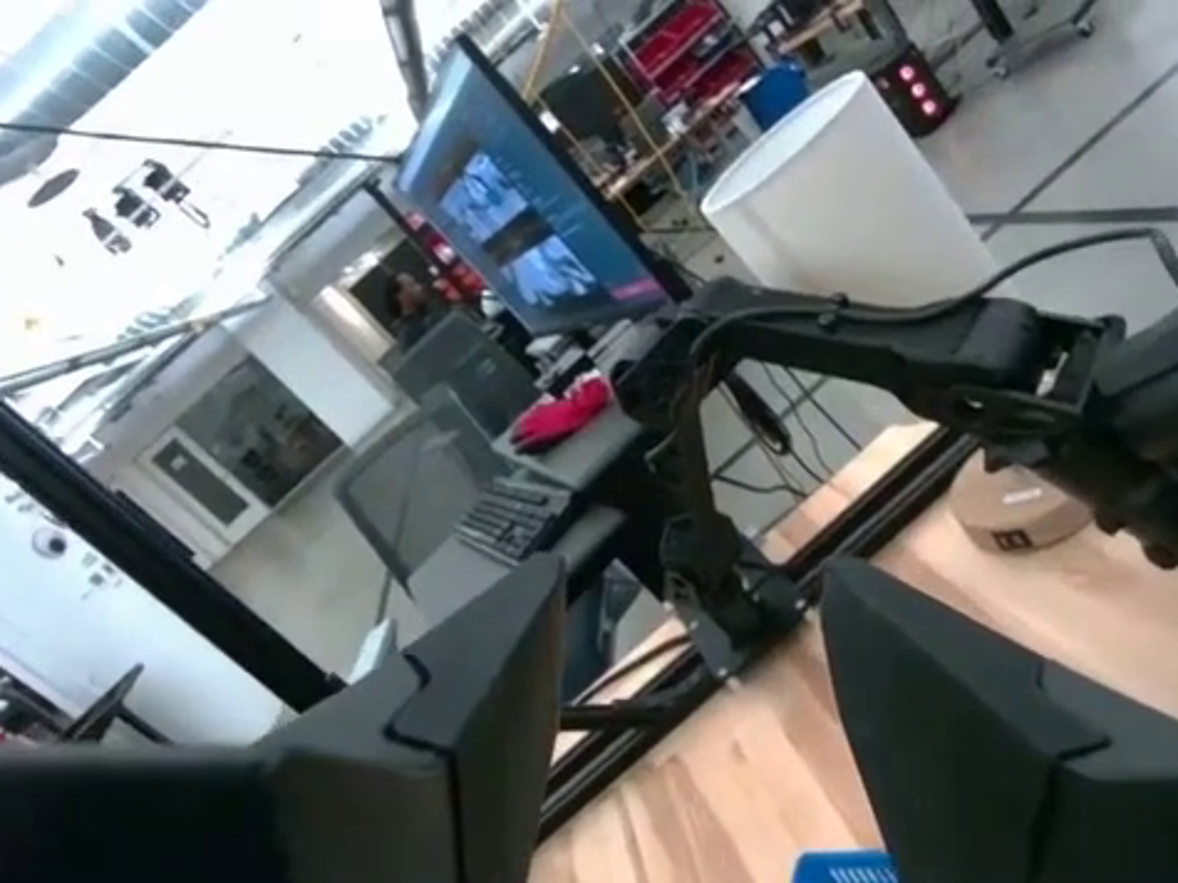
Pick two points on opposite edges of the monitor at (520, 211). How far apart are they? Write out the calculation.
Actual size ≈ 40.6 cm
Opposite edges: (429, 108), (614, 318)
Size in pixels = √((614 - 429)² + (318 - 108)²) = 280 px
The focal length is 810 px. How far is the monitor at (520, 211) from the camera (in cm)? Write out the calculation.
Distance = focal length × actual size / size in pixels = 810 × 40.6 / 280 = 117.5 cm
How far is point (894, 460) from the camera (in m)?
0.946
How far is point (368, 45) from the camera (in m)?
4.666
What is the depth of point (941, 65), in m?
5.064
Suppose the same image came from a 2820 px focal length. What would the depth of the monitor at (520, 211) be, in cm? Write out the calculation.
Distance = focal length × actual size / size in pixels = 2820 × 40.6 / 280 = 408.9 cm
